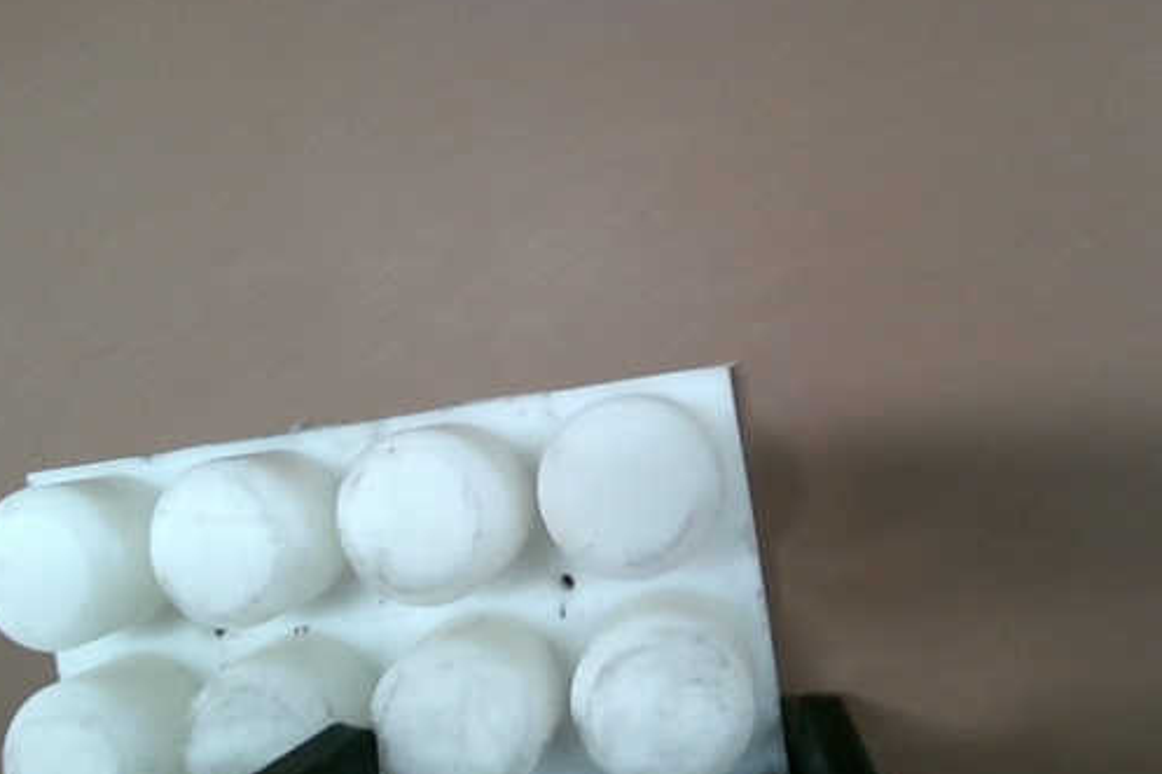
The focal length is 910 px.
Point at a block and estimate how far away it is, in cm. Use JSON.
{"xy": [513, 583], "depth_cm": 15.1}
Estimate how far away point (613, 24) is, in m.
0.153
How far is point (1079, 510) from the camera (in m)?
0.144
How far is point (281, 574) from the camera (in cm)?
13.8
